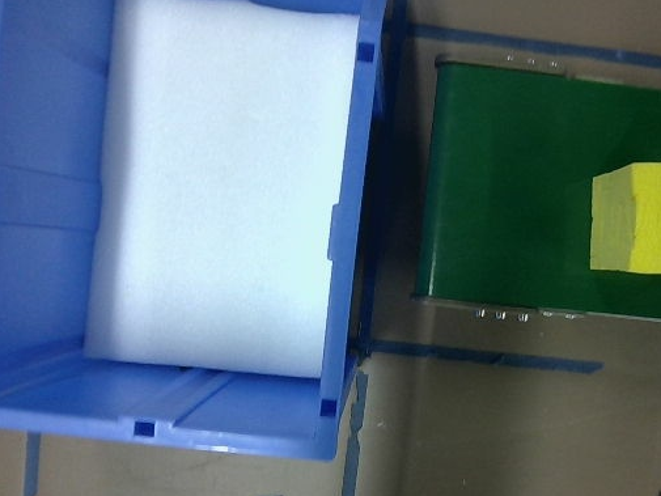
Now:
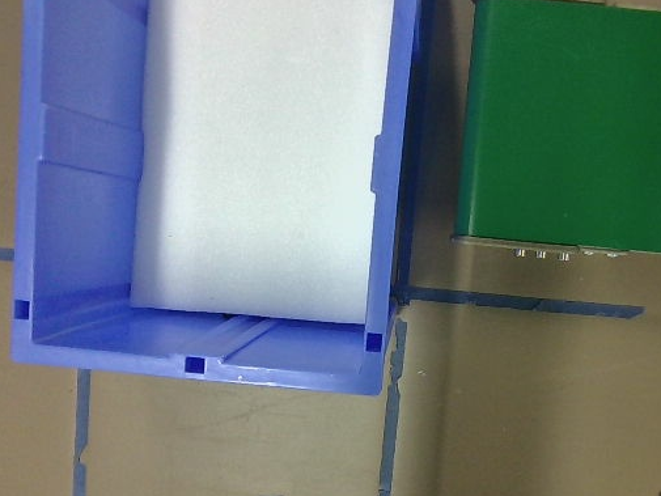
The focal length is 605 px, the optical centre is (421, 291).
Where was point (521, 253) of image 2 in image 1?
[481, 313]
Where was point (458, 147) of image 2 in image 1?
[422, 202]
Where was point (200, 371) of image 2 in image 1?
[150, 434]
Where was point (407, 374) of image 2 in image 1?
[367, 426]
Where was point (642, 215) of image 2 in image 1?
[598, 280]
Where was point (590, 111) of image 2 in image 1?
[549, 178]
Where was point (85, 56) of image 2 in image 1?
[41, 113]
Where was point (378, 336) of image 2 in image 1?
[332, 403]
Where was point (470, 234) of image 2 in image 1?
[430, 295]
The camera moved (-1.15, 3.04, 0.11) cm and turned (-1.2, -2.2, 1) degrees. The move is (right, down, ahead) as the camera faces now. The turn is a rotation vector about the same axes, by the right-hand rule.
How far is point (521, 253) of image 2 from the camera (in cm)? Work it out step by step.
Match in image 1: (481, 313)
Lens distortion: small
Without the rotation = (481, 313) rotated by (1.2, 2.2, -1) degrees = (505, 299)
Parallax in y = 299 - 253 = 46 px
Pixels from centre = 299 - 291 = 8 px
Depth = (focal length × move down - pixels from centre × move ahead) / parallax = (605 × 3.04 - 8 × 0.11) / 46 = (1839.2 - 0.88) / 46 = 1838.32 / 46 = 40.0 cm
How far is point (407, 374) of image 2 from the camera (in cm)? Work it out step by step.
Match in image 1: (367, 426)
Lens distortion: small
Without the rotation = (367, 426) rotated by (1.2, 2.2, -1) degrees = (393, 413)
Parallax in y = 413 - 374 = 39 px
Pixels from centre = 413 - 291 = 122 px
Depth = (focal length × move down - pixels from centre × move ahead) / parallax = (605 × 3.04 - 122 × 0.11) / 39 = (1839.2 - 13.42) / 39 = 1825.78 / 39 = 46.8 cm
